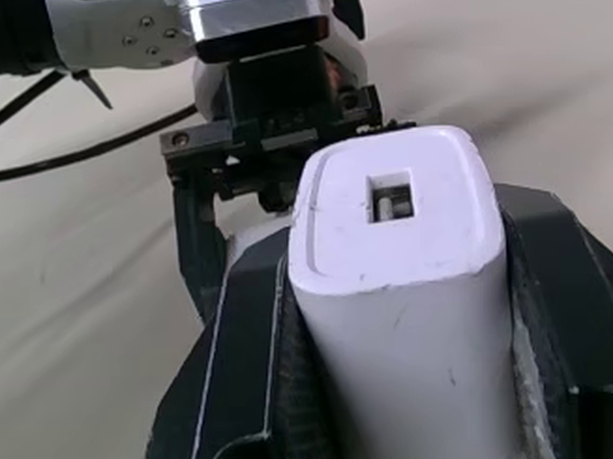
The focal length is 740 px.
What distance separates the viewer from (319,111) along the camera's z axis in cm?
26.1

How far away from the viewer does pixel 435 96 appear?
0.317m

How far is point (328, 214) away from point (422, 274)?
0.048ft

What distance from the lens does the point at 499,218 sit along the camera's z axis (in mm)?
76

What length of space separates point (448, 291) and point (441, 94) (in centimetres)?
26.0

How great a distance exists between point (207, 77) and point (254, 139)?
5.0 centimetres

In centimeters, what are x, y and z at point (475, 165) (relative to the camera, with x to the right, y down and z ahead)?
(1.9, -0.7, 8.5)

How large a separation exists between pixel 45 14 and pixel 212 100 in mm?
72

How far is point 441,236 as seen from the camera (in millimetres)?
74

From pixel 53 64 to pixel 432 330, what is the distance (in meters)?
0.273

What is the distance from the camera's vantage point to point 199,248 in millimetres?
247

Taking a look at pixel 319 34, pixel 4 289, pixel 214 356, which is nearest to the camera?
pixel 214 356

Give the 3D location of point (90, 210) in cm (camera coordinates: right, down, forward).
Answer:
(-11.2, -1.0, 39.1)

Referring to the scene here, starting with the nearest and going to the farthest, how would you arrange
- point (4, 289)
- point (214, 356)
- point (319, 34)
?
point (214, 356) < point (319, 34) < point (4, 289)

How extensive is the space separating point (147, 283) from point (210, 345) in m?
0.258

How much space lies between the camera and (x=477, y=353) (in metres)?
0.073

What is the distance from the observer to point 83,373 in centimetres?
29.1

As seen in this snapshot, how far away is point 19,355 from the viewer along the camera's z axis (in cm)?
31.6

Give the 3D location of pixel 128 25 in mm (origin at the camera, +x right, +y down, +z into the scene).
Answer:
(-71, -82, 295)

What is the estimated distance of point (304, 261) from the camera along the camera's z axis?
0.245 feet

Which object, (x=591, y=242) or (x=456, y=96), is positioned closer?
(x=591, y=242)

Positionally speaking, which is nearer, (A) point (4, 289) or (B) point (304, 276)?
(B) point (304, 276)
